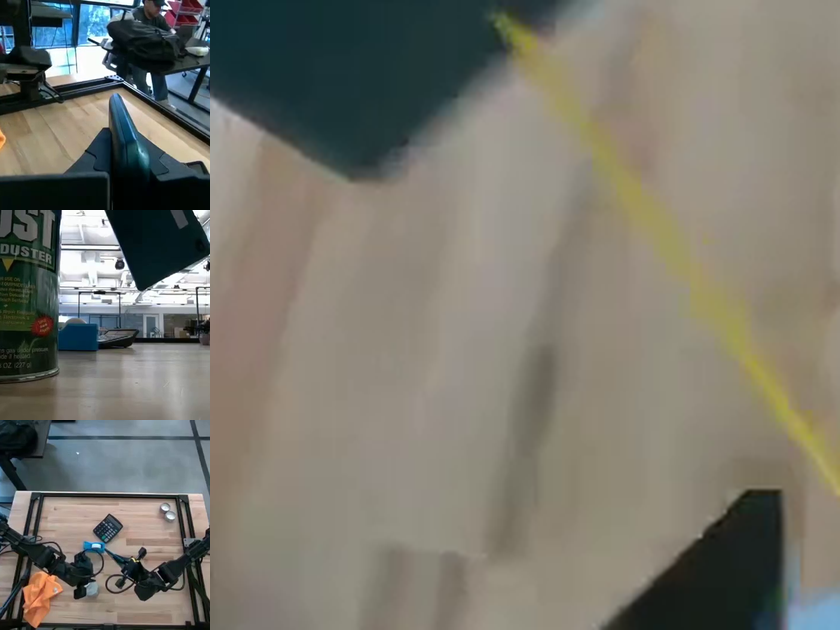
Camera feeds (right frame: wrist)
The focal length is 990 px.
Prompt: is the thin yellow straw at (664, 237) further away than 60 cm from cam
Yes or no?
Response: no

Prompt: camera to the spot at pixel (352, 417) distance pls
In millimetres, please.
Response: I'd say 346 mm.

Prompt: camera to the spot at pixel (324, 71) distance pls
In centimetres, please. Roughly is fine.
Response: About 20 cm.

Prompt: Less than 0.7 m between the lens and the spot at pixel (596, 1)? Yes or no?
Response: yes

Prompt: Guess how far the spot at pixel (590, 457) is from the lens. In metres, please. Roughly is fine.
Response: Maybe 0.34 m.

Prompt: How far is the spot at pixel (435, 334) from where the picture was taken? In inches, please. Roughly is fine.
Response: The depth is 14 in.

